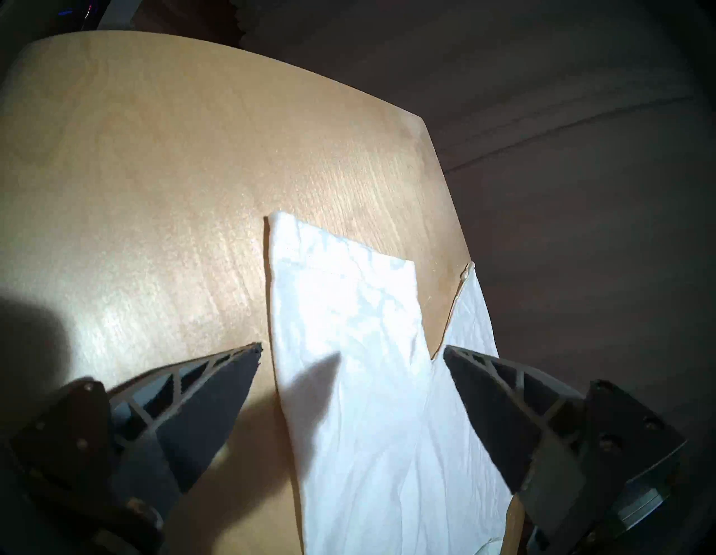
Between the surface at (127, 341) and the sleeve at (340, 311), the object deeper in the scene is the sleeve at (340, 311).
A string stretched from the surface at (435, 97) to the sleeve at (340, 311) would measure one thousand twenty-five millimetres.
The 3D distance between the surface at (439, 176) and the surface at (127, 341) comes to four hundred eighty-six millimetres.
Of the surface at (439, 176) and the surface at (329, 228), the lower depth value goes to the surface at (329, 228).
Measured in 3D, the distance from the surface at (132, 154) to the surface at (363, 409) is one hundred seventy-seven millimetres.
The surface at (132, 154) sits ninety-one millimetres from the camera.
The estimated distance from the surface at (329, 228) to the surface at (124, 260) is one hundred nineteen millimetres.
Along the camera's viewing axis, the surface at (435, 97) is eight hundred ninety-nine millimetres out.
